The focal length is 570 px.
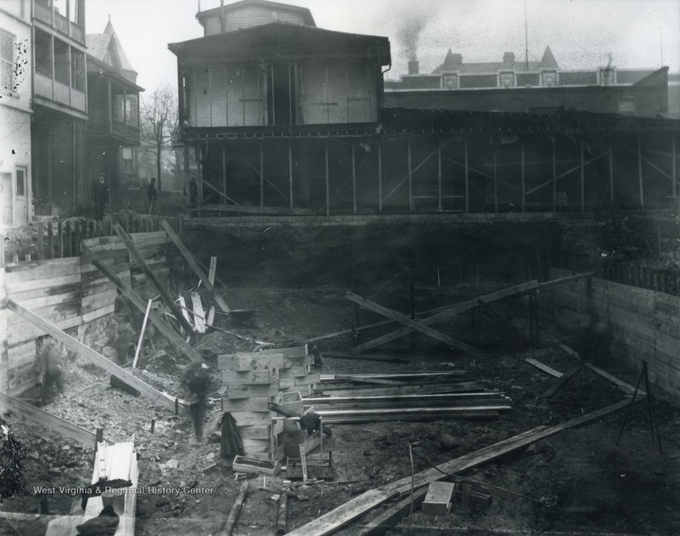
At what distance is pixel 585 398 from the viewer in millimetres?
10688

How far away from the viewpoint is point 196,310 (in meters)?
15.4

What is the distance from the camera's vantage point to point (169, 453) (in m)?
8.23

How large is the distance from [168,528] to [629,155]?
21.6 metres

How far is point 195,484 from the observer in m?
7.41

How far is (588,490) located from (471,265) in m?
12.2

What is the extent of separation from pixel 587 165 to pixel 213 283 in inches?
589

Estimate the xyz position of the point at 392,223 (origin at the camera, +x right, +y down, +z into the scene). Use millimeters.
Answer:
(1752, -1495, 19016)

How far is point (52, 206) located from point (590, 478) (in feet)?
61.4

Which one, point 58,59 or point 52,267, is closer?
point 52,267

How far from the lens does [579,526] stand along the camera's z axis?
6.43 m

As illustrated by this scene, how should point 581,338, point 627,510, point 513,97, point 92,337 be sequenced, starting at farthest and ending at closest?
1. point 513,97
2. point 581,338
3. point 92,337
4. point 627,510

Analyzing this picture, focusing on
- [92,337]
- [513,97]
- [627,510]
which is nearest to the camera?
[627,510]

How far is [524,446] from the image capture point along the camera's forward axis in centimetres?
859

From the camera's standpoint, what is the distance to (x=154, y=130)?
30125 millimetres

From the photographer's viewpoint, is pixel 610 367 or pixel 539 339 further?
pixel 539 339

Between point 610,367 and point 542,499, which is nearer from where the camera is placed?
point 542,499

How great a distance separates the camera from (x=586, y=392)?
11.0 metres

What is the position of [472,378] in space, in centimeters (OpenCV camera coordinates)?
(285, 237, 1224)

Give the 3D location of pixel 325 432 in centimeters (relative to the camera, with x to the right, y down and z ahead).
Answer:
(-24, 264, 912)

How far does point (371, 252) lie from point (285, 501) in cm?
1249

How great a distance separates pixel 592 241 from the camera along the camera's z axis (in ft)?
62.8

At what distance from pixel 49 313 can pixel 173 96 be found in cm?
1966
